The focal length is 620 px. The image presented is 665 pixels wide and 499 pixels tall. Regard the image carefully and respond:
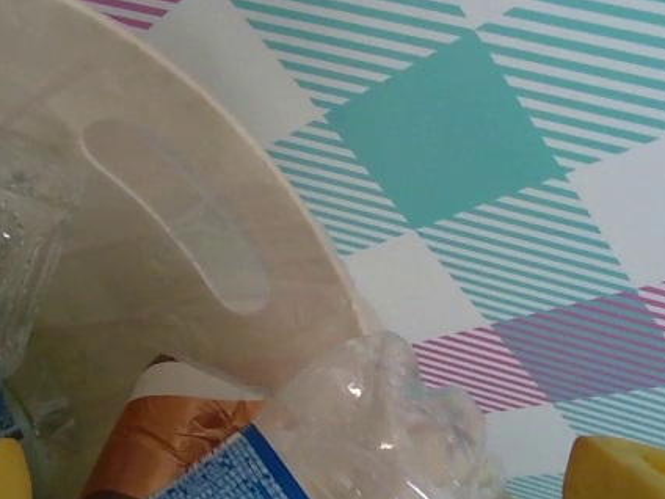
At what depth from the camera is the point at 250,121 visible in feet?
1.093

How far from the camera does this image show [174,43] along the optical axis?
310 mm

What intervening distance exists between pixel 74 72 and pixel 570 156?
0.227 metres

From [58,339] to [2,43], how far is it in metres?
0.157

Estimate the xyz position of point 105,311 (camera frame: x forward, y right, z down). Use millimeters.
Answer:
(257, -97, 26)

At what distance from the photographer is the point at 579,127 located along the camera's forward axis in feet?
0.951

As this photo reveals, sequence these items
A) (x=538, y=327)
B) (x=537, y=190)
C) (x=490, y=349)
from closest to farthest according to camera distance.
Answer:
(x=537, y=190), (x=538, y=327), (x=490, y=349)

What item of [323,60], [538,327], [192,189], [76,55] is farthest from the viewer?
[538,327]

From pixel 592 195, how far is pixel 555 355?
5.09 inches

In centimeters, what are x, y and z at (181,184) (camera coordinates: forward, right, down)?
(20.9, -5.2, -2.2)

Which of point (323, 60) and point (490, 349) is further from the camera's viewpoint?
point (490, 349)

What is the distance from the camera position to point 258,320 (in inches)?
9.02

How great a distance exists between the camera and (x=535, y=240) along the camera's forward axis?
341 millimetres

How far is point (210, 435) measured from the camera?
18.8cm

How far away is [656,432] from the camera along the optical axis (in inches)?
16.84

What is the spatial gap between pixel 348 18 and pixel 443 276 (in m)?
0.168

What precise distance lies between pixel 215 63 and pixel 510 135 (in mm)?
152

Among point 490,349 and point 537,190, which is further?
point 490,349

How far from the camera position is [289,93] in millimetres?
315

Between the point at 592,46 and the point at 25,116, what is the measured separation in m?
0.223

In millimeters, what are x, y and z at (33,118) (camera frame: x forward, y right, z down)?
(187, -94, -41)

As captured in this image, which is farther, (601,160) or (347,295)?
(601,160)

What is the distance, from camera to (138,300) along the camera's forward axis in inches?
9.79
